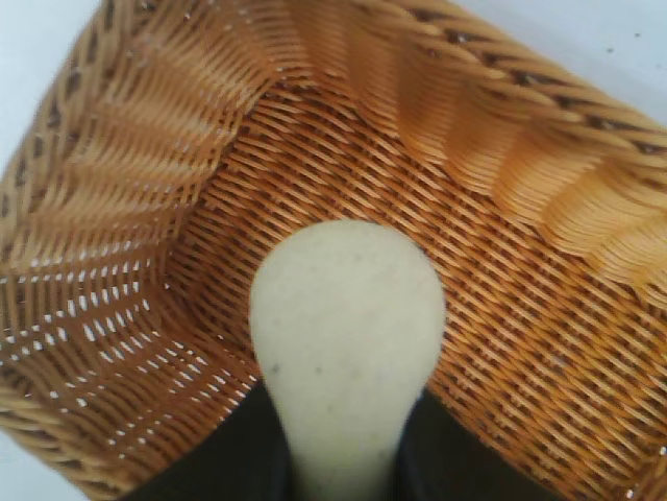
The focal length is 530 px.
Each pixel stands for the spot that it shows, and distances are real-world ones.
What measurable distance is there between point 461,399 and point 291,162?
0.126 metres

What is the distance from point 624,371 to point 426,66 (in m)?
0.147

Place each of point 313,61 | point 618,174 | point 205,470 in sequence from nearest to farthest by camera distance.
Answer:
1. point 205,470
2. point 618,174
3. point 313,61

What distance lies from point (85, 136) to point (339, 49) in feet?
0.303

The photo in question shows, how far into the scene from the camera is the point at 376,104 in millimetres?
215

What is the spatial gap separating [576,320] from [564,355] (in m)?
0.015

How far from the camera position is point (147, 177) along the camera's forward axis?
216 millimetres

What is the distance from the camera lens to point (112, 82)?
177 mm

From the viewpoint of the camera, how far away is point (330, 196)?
0.769 feet

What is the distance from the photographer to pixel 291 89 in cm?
23.6

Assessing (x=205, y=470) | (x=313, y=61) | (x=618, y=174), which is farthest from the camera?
(x=313, y=61)

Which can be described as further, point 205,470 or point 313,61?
point 313,61

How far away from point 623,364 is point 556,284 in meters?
0.041

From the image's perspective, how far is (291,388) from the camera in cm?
7.9

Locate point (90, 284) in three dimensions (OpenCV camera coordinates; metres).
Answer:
(-0.100, 0.018, 0.217)

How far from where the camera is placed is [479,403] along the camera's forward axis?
0.227m

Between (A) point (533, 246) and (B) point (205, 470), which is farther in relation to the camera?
(A) point (533, 246)

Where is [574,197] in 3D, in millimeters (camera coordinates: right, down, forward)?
(80, -14, 182)

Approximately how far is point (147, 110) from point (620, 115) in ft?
0.502

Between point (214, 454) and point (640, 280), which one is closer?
point (214, 454)

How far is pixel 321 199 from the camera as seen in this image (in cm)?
23.5

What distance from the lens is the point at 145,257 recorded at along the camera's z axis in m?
0.239

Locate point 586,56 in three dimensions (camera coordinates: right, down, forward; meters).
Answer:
(0.102, -0.074, 0.220)
